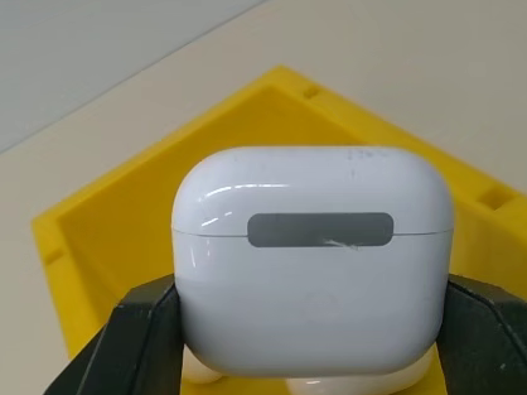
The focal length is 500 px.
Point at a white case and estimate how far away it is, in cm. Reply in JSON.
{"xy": [310, 250], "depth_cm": 8.3}
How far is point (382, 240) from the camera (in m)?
0.082
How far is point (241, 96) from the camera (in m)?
0.179
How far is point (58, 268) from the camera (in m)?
0.165
